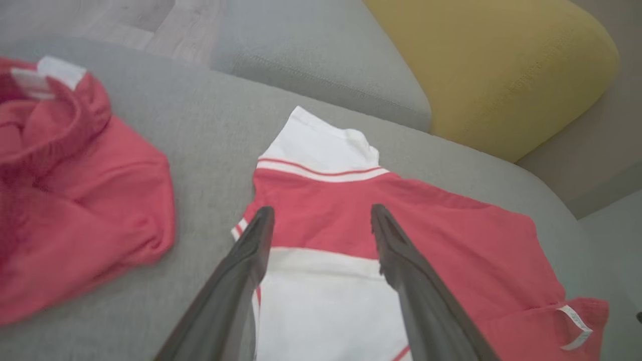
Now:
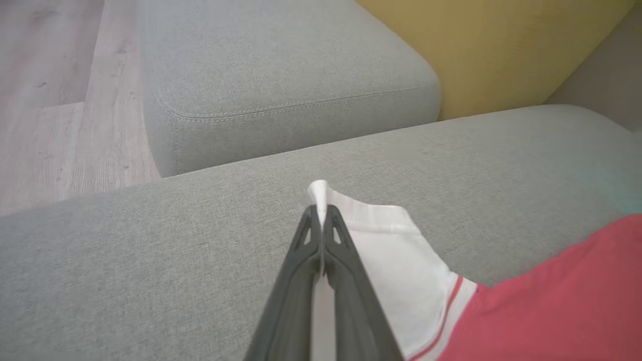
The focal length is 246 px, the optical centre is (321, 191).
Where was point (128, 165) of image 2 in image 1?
hidden
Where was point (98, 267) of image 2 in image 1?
[189, 82]
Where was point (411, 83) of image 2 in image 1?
[409, 105]
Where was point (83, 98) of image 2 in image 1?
[154, 30]
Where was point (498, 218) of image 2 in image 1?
[425, 170]
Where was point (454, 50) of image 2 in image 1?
[449, 97]
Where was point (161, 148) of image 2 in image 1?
[223, 69]
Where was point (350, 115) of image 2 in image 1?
[359, 105]
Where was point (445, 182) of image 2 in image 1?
[402, 143]
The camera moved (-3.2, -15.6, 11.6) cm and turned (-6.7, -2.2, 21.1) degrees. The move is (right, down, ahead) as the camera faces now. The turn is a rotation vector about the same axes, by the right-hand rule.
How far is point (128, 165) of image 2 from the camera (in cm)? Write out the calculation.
Same point in image 1: hidden, so can't triangulate
Depth by eye ≈ 64.8 cm
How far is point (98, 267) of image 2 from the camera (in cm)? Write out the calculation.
Same point in image 1: (189, 82)
Lens distortion: too large to triangulate
Depth by eye ≈ 16.8 cm
